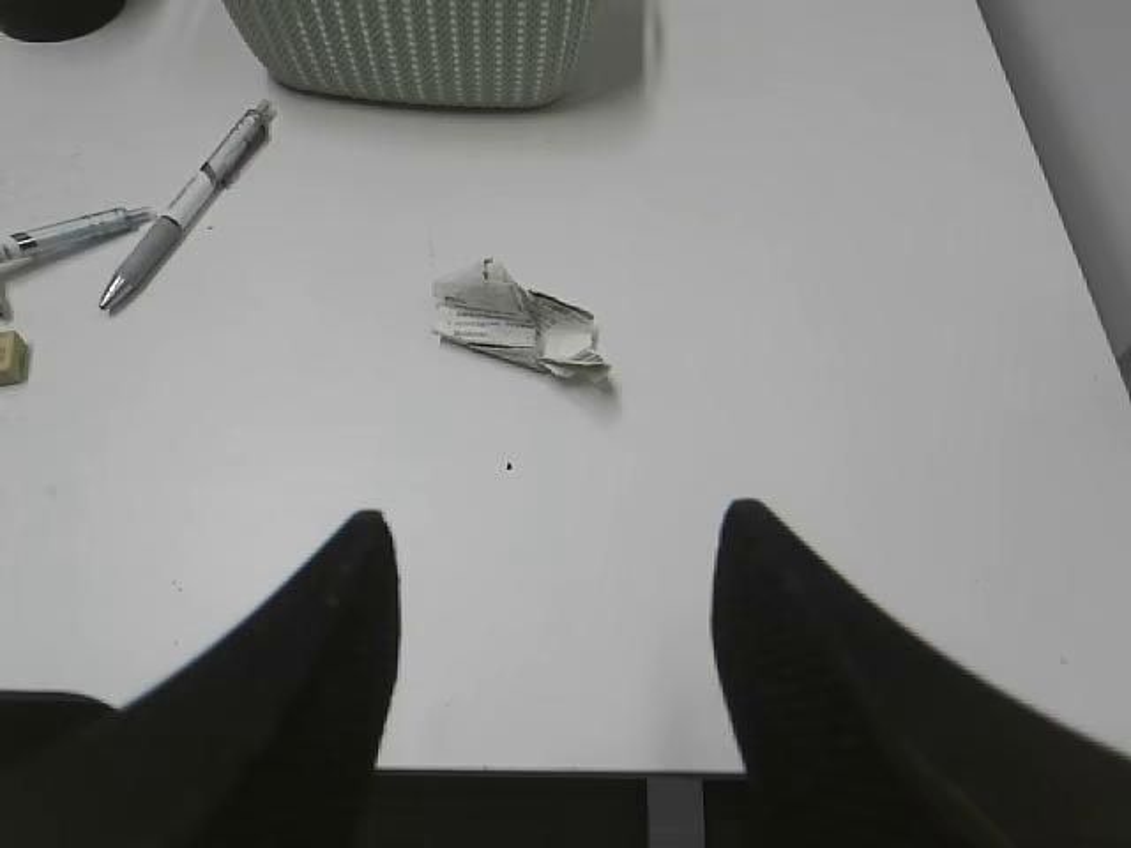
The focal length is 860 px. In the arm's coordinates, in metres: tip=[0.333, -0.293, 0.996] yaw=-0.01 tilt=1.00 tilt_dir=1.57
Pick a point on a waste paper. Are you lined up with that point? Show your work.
Waste paper: at (518, 324)
Spot straight below the gripper: (559, 798)
Gap right in the image ≈ -0.016 m
Gap up in the image ≈ 0.190 m
Image right, in the arm's axes = (cos(yaw), sin(yaw)) = (cos(-0.01), sin(-0.01)) = (1.000, -0.010)
Image up, in the arm's axes = (-sin(yaw), cos(yaw)) = (0.010, 1.000)
Move = gap right * image right + gap up * image up = -0.016 * (1.000, -0.010) + 0.190 * (0.010, 1.000) = (-0.014, 0.190) m
Target = tip + move = (0.333, -0.293) + (-0.014, 0.190) = (0.319, -0.103) m
Length of the move = sqrt((-0.014)^2 + 0.190^2) = 0.191 m
Lined up (within 0.02 m)? 0.191 >= 0.02, so no
